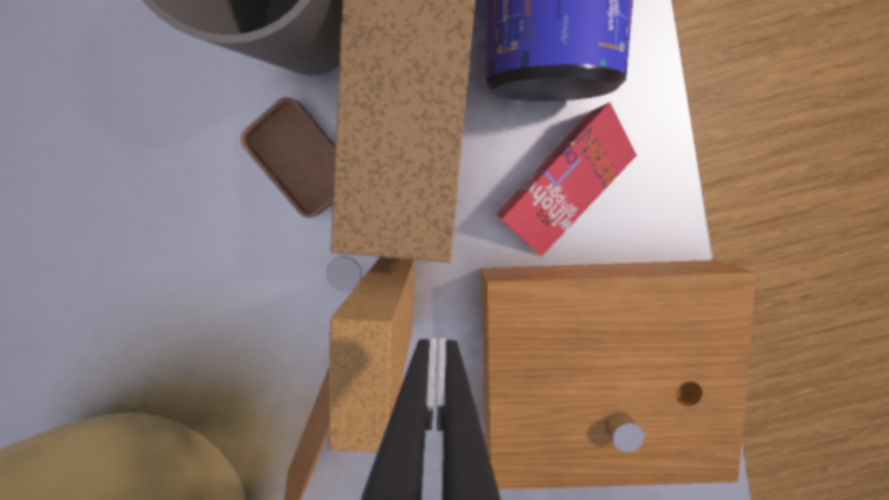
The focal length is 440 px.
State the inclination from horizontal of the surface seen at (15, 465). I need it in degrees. 88
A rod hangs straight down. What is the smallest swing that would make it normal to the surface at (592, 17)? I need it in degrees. 12
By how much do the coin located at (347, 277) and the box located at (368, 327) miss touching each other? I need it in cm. 1.3
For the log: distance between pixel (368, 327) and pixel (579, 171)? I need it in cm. 17.0
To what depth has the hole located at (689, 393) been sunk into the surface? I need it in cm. 1.0
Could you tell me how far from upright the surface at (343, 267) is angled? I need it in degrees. 90
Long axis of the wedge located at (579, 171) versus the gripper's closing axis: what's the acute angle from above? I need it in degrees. 50
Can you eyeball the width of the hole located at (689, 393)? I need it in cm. 1.6
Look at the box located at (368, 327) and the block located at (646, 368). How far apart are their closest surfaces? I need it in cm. 4.4
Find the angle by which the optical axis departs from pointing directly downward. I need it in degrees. 9
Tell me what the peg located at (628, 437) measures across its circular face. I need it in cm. 1.8
